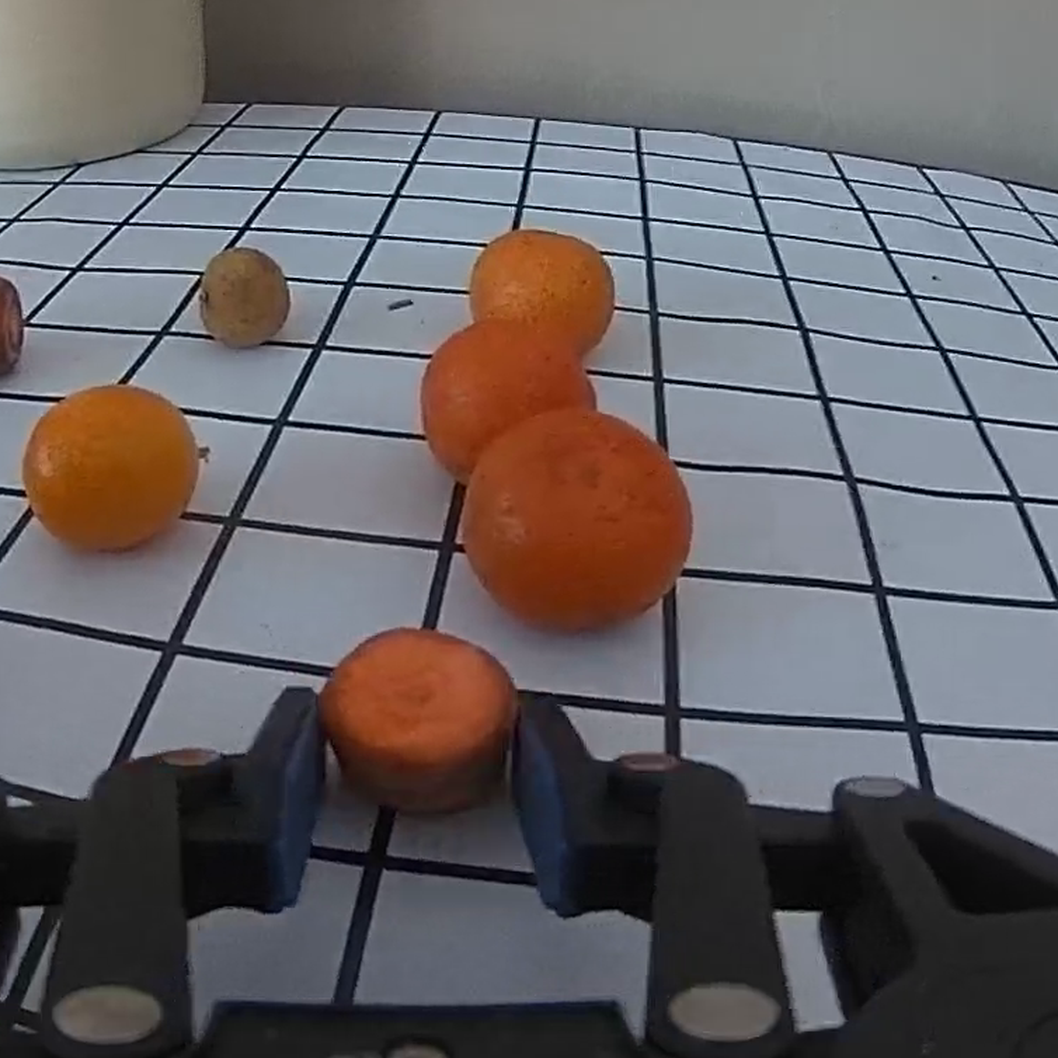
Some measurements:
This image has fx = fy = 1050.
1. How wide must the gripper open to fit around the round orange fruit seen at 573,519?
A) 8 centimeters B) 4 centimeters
B) 4 centimeters
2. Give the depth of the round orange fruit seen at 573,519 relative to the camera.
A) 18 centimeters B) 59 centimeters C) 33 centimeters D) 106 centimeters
A) 18 centimeters
